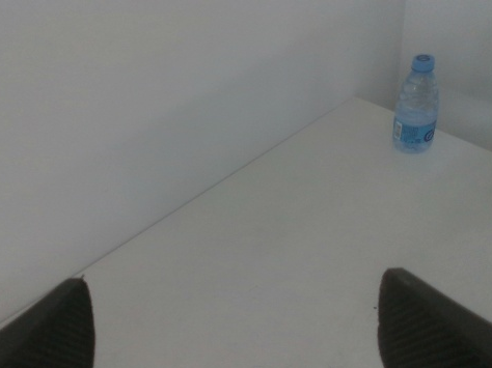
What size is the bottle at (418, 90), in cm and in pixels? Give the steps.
True size ≈ 16.9 cm
Edge pixels: (410, 153), (424, 54)
Size in the image = √((424 - 410)² + (153 - 54)²) = 100 px
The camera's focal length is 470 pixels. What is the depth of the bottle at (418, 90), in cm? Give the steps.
Depth = focal length · true size / size in the image = 470 · 16.9 / 100 = 79.4 cm
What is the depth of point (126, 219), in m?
0.743
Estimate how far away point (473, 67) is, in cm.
88.5
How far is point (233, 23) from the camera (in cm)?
68.5
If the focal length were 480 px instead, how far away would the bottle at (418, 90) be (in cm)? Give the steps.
Depth = focal length · true size / size in the image = 480 · 16.9 / 100 = 81.1 cm
